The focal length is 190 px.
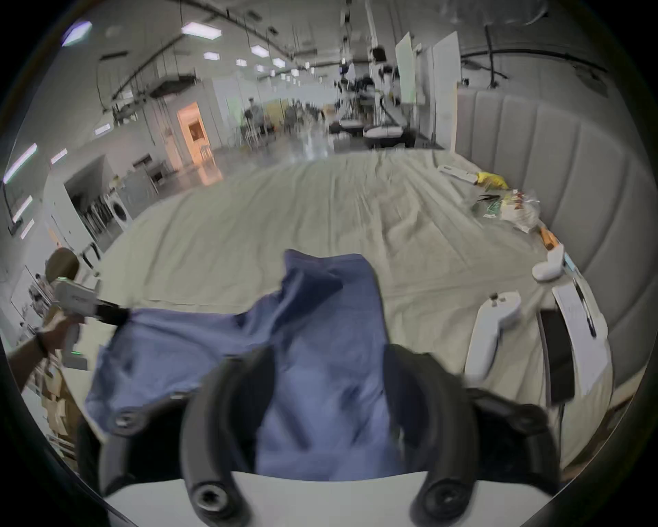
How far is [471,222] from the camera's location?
0.33m

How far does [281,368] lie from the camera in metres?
0.21

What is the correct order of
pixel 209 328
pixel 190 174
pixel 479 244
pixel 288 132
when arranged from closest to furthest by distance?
pixel 209 328
pixel 479 244
pixel 190 174
pixel 288 132

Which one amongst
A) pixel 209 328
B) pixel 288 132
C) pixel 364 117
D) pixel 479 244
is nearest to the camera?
pixel 209 328

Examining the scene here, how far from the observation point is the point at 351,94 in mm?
2622

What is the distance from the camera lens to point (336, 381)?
7.55 inches

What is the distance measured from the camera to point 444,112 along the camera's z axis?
6.150 ft

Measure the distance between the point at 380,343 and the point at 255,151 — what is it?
4585 mm

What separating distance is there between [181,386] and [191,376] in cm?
2.6

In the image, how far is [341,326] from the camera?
0.24 meters

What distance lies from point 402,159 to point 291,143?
3.71 meters

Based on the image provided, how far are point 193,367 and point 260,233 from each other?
11.77 inches

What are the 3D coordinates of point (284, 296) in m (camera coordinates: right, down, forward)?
(-0.063, 0.046, 0.264)

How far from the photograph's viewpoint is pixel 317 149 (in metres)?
2.75

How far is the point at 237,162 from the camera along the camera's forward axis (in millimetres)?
3317

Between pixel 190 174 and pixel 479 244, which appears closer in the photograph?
pixel 479 244

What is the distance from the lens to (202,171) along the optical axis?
148.88 inches

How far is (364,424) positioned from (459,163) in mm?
778

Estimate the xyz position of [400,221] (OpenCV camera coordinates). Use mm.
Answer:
(142, -85, 369)

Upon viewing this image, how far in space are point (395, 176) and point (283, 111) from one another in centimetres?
639.6

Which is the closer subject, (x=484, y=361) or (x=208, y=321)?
(x=484, y=361)

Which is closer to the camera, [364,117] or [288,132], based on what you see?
[364,117]

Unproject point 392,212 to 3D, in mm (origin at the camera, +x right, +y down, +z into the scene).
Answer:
(135, -108, 390)
